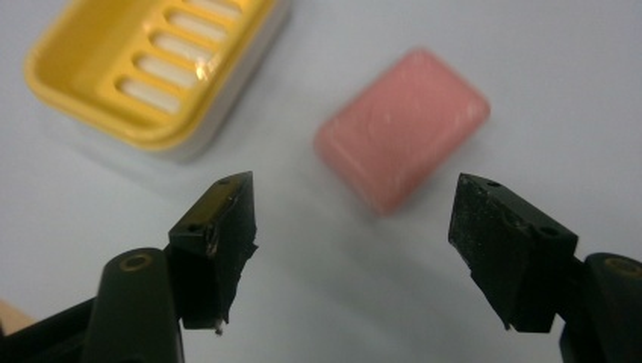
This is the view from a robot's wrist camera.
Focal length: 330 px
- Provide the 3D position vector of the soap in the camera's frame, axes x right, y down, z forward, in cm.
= (3.8, -2.4, 15.2)
